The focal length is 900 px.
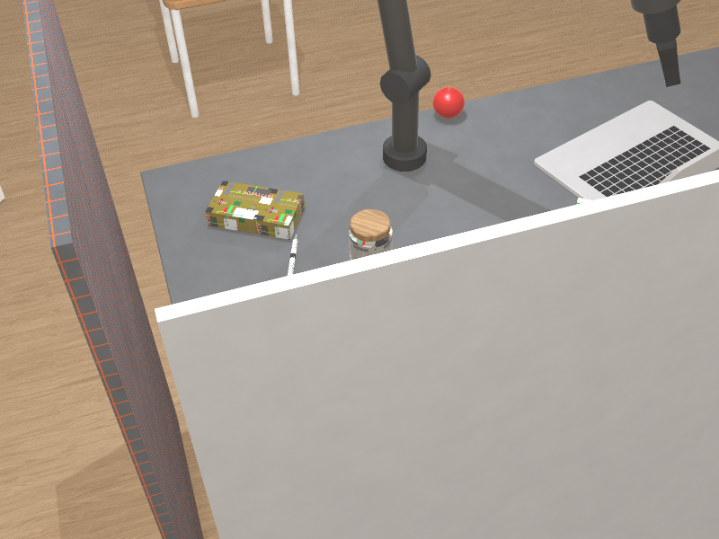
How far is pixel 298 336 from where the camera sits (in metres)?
1.013

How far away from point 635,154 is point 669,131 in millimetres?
105

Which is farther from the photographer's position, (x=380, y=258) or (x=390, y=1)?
(x=390, y=1)

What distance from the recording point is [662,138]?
177.8cm

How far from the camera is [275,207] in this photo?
163.2 centimetres

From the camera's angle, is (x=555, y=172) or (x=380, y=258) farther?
(x=555, y=172)

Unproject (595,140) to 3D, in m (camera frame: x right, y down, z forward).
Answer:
(0.467, -0.255, 1.781)

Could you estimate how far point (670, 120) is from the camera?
181.9cm

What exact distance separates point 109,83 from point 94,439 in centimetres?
162.3

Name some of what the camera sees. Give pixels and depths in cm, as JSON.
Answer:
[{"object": "laptop", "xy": [631, 154], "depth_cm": 174.7}]

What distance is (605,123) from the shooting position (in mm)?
1819

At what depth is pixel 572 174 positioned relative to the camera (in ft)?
5.612

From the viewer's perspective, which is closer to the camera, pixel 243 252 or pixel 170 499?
pixel 170 499

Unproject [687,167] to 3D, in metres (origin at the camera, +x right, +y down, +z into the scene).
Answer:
(0.529, -0.164, 1.449)

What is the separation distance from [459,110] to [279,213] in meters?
0.465

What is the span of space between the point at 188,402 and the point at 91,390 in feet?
4.860

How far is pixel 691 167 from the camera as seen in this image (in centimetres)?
147.8

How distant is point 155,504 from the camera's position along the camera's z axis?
3.912 feet
